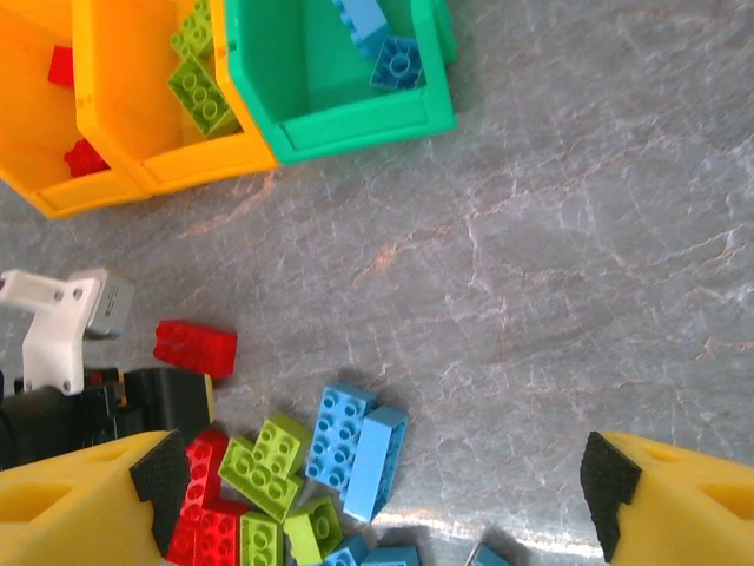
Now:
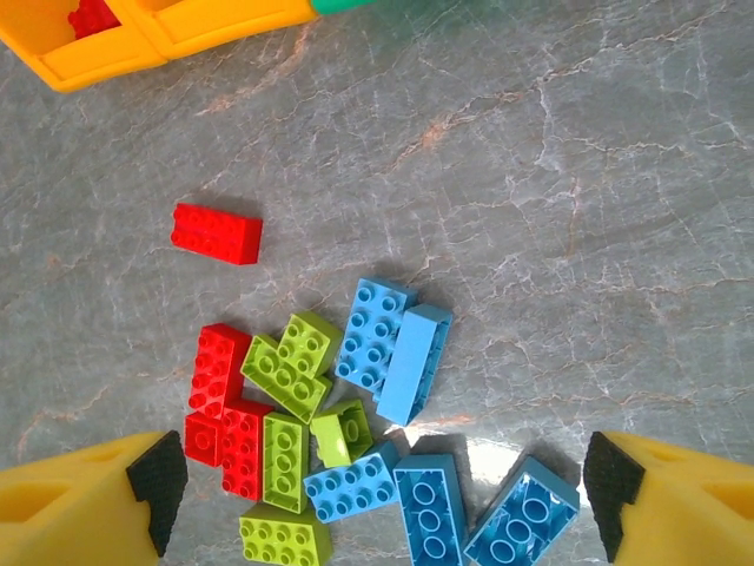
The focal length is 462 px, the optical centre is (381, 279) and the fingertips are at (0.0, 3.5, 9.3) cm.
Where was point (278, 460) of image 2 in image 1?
[255, 559]
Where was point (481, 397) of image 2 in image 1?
[437, 490]
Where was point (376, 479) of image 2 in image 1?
out of view
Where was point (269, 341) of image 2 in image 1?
[244, 443]
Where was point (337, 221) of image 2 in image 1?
[304, 332]
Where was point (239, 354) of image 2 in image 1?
[217, 456]
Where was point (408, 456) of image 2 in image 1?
[375, 550]
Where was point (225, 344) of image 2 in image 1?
[203, 449]
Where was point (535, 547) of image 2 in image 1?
out of view
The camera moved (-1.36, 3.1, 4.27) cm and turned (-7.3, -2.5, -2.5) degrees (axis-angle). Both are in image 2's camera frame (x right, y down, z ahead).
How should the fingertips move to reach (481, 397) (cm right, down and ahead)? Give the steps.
Same point in image 1: (437, 490)
Lens distortion: small
With the camera's turn undone = (437, 490) rotated by (7.3, 2.5, 2.5) degrees = (447, 426)
Disparity in x = 447 - 481 = -34 px
Pixels from centre = 447 - 381 = 66 px
Depth = (focal length · move right - pixels from centre · move ahead) / disparity = (462 · (-1.36) - 66 · 4.27) / (-34) = (-628.32 - 281.82) / (-34) = -910.14 / (-34) = 26.8 cm
Right of the camera = (x - centre x) · depth / focal length = (481 - 381) · 26.8 / 462 = 5.8 cm
Down from the camera = (y - centre y) · depth / focal length = (397 - 279) · 26.8 / 462 = 6.8 cm
Offset = (right, down, depth) - fingertips = (5.8, 6.8, 26.8) - (0.0, 3.5, 9.3) = (5.8, 3.3, 17.5) cm
Is that point where the fingertips would close? no
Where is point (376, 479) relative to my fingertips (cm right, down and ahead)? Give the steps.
Same point in image 1: out of view, so can't triangulate
Depth ≈ 28.0 cm
Right of the camera = (x - centre x) · depth / focal length = (376 - 381) · 28.0 / 462 = -0.3 cm
Down from the camera = (y - centre y) · depth / focal length = (479 - 279) · 28.0 / 462 = 12.1 cm
Offset = (right, down, depth) - fingertips = (-0.3, 12.1, 28.0) - (0.0, 3.5, 9.3) = (-0.3, 8.6, 18.7) cm
Is that point where the fingertips would close? no
